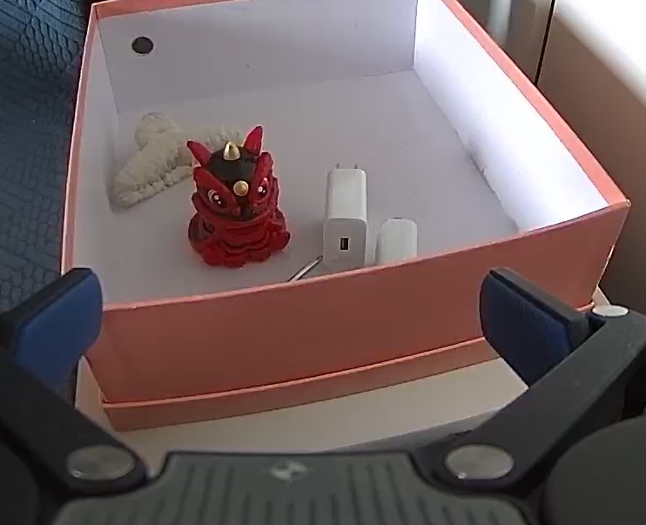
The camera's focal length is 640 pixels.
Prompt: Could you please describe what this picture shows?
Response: A gripper is positioned in front of an open pinkish-orange box holding a red and black horned figurine, a white power adapter, another small white item, a fuzzy off-white object and a thin metallic item.

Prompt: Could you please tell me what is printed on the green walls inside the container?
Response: The inside walls are white rather than green, and no printing is visible on them.

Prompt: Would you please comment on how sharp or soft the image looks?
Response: The image is somewhat soft and lacks fine detail, though the main objects are still easy to make out.

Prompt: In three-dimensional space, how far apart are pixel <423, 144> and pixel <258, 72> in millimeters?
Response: 171 mm.

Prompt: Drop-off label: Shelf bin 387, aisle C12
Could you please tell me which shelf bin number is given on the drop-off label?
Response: Shelf bin 387.

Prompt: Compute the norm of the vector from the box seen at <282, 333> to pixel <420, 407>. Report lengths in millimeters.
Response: 109 mm.

